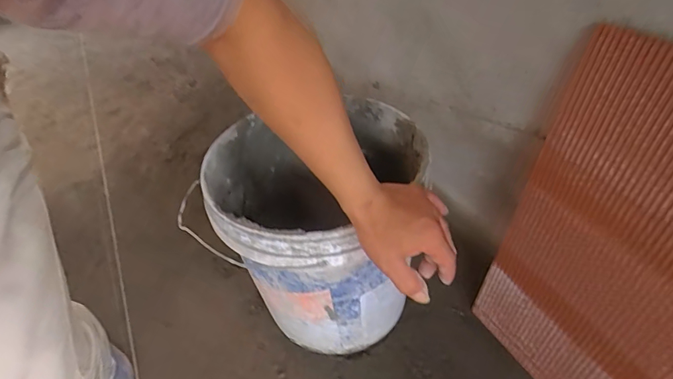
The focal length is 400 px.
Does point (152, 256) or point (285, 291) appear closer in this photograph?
point (285, 291)

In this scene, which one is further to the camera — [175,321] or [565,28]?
[175,321]

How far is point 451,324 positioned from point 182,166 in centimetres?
81.1

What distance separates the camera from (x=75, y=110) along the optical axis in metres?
1.444

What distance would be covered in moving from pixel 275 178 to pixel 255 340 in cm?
29.9

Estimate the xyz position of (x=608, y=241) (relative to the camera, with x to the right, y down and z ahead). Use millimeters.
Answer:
(318, 61, 471)

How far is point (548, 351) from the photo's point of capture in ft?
1.948

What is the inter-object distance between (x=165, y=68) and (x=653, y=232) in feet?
5.524

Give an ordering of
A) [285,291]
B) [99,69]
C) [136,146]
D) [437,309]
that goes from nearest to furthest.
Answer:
[285,291] → [437,309] → [136,146] → [99,69]

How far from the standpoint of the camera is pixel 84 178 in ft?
3.793

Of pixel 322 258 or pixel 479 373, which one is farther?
pixel 479 373

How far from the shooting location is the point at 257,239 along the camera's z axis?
47.0cm

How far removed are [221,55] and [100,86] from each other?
1570 millimetres

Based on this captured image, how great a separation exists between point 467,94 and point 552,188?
0.231 meters

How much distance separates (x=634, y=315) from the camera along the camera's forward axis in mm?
469

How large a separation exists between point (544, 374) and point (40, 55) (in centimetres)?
217.9

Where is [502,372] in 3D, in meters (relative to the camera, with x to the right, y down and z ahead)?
(0.267, 0.295, 0.648)

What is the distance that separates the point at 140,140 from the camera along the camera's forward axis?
1.298 metres

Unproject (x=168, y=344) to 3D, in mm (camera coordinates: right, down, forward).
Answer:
(-311, 287, 747)

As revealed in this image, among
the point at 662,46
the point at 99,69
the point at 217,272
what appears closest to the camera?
the point at 662,46

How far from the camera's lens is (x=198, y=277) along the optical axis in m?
0.860

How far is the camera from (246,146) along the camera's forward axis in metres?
0.658

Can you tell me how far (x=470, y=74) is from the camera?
2.162 feet
